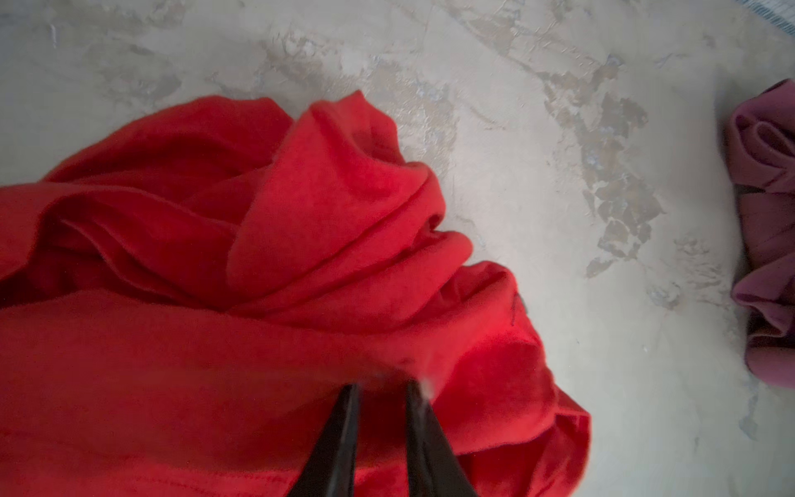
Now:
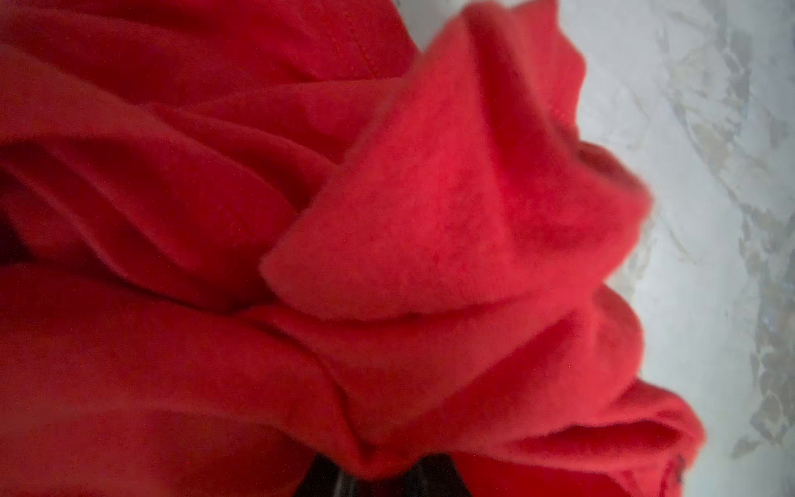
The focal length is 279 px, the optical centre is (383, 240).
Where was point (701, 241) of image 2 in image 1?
[505, 111]
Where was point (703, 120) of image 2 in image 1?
[480, 16]
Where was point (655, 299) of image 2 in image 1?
[472, 165]
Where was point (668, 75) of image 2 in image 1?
out of view
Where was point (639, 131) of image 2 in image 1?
[419, 37]
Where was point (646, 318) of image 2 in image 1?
[468, 181]
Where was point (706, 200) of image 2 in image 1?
[501, 78]
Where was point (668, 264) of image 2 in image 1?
[477, 135]
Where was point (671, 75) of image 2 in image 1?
out of view
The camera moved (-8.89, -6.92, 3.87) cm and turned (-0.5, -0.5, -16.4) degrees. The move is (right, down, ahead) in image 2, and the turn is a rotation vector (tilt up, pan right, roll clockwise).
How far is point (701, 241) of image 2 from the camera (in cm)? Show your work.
In image 1: (505, 111)
Lens distortion: small
Corrected for the turn = (505, 111) rotated by (0.5, 0.5, 16.4) degrees = (540, 148)
Disparity in x = 540 - 701 = -161 px
Pixels from centre = 540 - 383 = 157 px
Depth = (focal length * move right - pixels from centre * move ahead) / disparity = (279 * (-8.89) - 157 * 3.87) / (-161) = (-2480.31 - 607.59) / (-161) = -3087.9 / (-161) = 19.2 cm
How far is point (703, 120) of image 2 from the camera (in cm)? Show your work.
In image 1: (480, 16)
Lens distortion: small, but non-square pixels can throw off triangulation
Depth: about 18.8 cm
